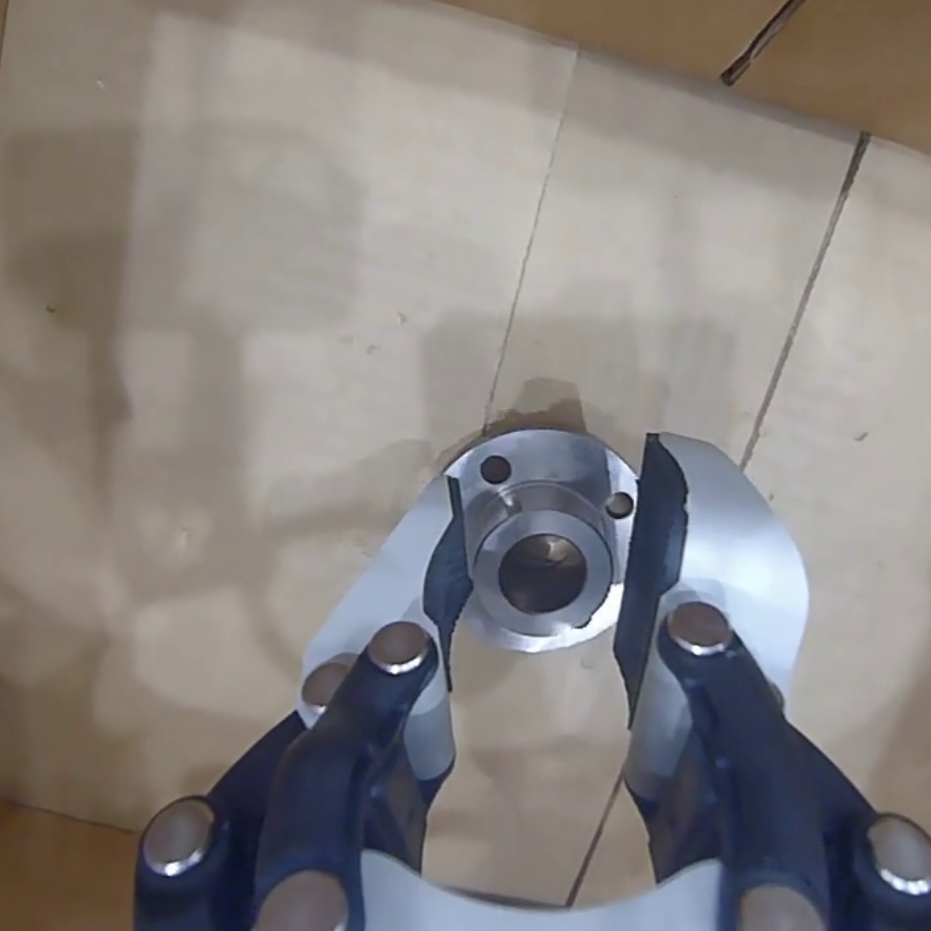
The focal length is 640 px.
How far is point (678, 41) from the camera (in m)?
0.113
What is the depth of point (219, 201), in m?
0.132
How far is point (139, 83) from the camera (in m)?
0.126
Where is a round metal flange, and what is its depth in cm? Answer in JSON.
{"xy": [540, 589], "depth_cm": 12.7}
